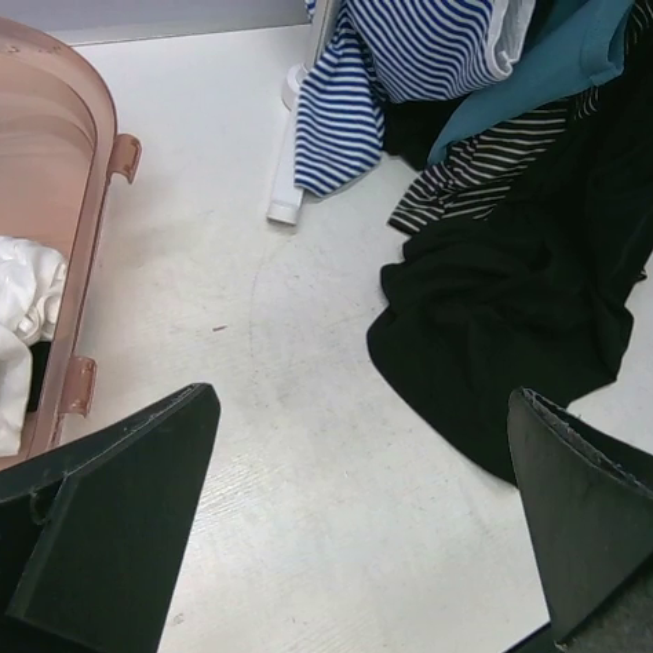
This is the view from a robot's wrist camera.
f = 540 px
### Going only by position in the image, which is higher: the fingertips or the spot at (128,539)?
The fingertips.

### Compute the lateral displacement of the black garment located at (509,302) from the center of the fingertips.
12.5 centimetres right.

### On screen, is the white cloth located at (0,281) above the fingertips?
Yes.

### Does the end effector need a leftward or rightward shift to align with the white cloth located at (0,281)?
Left.

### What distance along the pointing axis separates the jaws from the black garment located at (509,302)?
27.3 centimetres.

